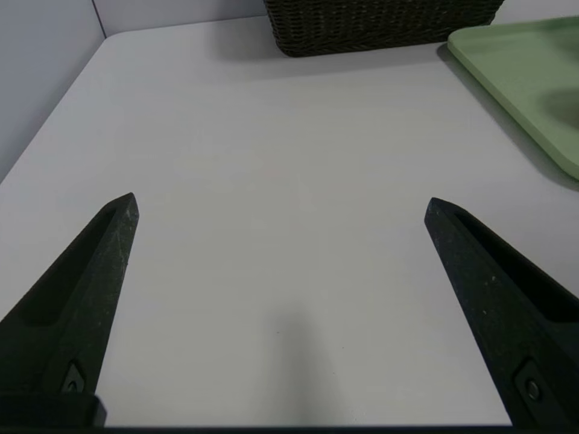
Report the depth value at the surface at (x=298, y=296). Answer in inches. 8.6in
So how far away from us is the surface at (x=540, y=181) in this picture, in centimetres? 28.2cm
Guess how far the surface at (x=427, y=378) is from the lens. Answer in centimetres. 18.5cm
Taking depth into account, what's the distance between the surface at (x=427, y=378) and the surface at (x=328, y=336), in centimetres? 4.9cm
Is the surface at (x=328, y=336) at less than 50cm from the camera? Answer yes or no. yes
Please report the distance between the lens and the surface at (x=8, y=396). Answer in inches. 2.2in
